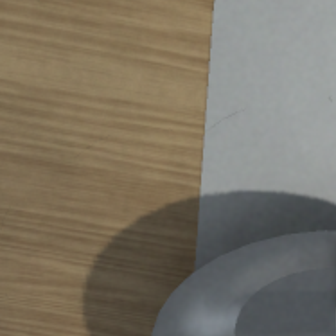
[request] what depth is pixel <277, 331> at
[a] 0.292 m
[b] 1.398 m
[c] 0.639 m
[reply] a
[request] Could you work out the distance between pixel <277, 331> and pixel <158, 164>?
[a] 0.028 m
[b] 0.118 m
[c] 0.014 m
[d] 0.057 m
[reply] b
[request] camera to pixel <299, 315> distance pls
[a] 0.173 m
[b] 0.282 m
[c] 0.106 m
[d] 0.065 m
[reply] b
[request] Tell me if pixel <101, 166> is beyond 0.6 m from the camera.
[a] No
[b] Yes
[reply] a
[request] Report the depth value at pixel <158, 164>.
[a] 0.251 m
[b] 0.127 m
[c] 0.032 m
[d] 0.064 m
[reply] a
